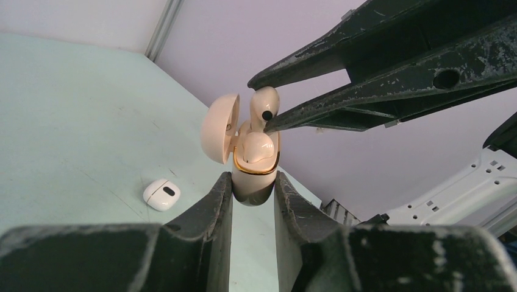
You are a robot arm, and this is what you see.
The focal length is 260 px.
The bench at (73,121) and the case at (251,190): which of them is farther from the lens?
the bench
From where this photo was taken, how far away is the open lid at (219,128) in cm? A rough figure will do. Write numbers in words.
twelve centimetres
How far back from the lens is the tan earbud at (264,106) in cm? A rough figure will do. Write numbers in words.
thirteen centimetres
